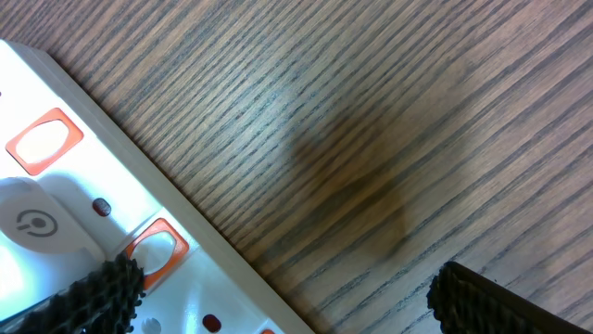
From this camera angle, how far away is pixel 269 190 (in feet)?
0.399

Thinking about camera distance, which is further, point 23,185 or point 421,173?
point 421,173

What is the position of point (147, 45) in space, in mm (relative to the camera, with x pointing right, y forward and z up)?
(-59, 122, 49)

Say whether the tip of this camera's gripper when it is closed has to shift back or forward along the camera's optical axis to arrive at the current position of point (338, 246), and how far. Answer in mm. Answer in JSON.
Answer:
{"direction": "forward", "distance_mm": 26}

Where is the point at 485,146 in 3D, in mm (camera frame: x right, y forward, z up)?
(72, 111, 7)

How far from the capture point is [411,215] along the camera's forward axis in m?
0.116

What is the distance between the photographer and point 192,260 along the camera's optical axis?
106mm

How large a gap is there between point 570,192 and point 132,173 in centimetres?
16.0

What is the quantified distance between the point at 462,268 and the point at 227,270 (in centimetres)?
7.7

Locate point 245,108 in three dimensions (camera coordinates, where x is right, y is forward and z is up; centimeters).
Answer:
(-1.9, 12.0, 2.3)

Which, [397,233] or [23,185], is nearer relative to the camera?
[23,185]

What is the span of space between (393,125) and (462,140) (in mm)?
26

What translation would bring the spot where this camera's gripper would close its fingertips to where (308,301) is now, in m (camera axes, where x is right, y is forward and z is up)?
(0.006, 0.029, -0.021)

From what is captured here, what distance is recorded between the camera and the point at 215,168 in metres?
0.123

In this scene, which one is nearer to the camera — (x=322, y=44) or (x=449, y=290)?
(x=449, y=290)

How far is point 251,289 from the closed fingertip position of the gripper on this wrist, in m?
0.025

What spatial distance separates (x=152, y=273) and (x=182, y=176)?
0.039 meters

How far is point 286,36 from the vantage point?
4.56 inches

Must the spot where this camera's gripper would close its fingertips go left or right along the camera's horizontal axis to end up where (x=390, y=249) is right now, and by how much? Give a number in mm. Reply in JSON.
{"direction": "right", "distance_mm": 38}

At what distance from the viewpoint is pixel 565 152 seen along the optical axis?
0.109 m

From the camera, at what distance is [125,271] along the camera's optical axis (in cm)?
8.5

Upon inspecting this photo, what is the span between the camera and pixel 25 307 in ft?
0.252

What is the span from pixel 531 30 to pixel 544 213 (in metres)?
0.067

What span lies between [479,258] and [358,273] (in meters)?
0.047

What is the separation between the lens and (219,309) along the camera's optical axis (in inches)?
4.12
